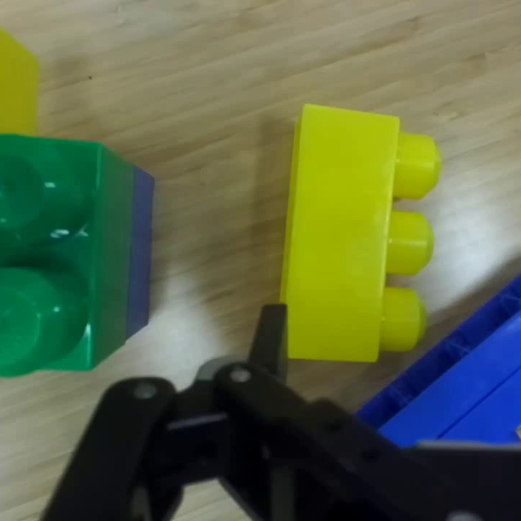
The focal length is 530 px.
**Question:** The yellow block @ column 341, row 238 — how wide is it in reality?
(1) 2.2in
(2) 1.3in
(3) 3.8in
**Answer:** 1

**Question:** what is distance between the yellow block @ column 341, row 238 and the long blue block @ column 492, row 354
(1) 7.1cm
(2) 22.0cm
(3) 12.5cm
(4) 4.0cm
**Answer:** 1

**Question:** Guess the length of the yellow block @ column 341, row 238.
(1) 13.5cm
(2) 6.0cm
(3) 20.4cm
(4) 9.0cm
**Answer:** 4

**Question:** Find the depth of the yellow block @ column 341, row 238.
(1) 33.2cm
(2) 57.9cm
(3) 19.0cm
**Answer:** 3

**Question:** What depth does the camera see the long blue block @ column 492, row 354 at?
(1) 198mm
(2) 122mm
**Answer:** 1

